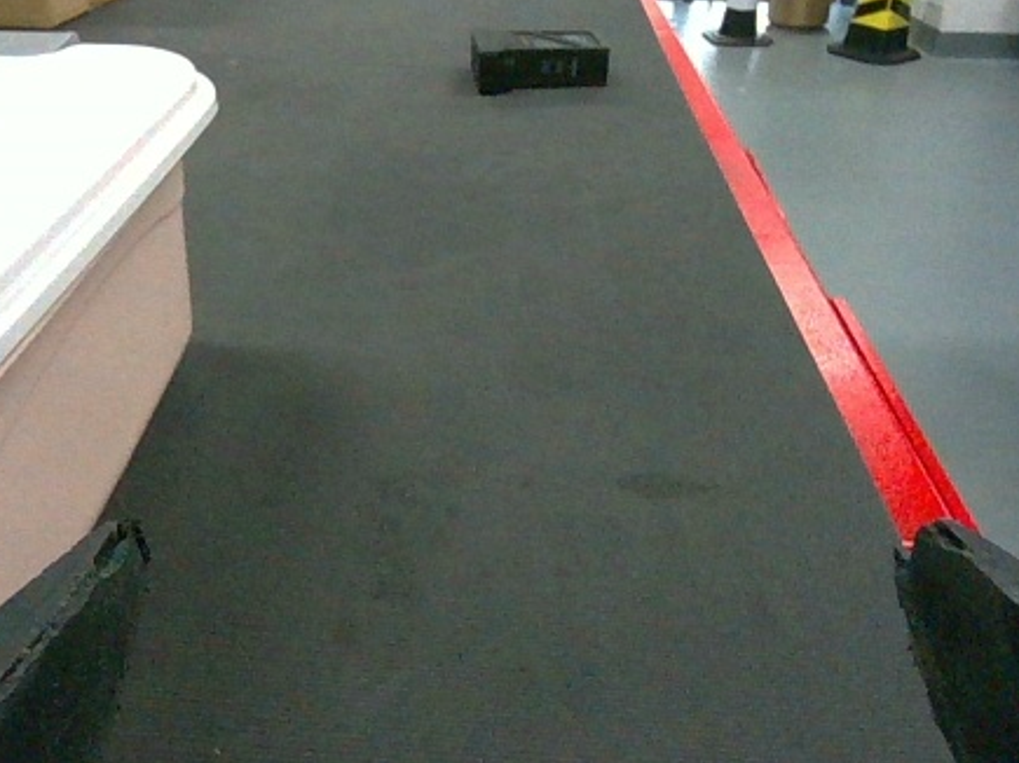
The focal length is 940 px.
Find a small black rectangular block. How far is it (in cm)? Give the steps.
Location: (539, 62)
Endpoints: (469, 63), (610, 63)
Span in pixels = 610 − 469 = 141 px
Actual span ≈ 14.8 cm
Depth = focal length × actual span / span in pixels = 940 × 14.8 / 141 = 98.7 cm
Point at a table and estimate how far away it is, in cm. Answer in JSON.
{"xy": [488, 363], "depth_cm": 52.8}
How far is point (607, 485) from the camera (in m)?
0.438
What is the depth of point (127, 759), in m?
0.320
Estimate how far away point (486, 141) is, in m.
0.843
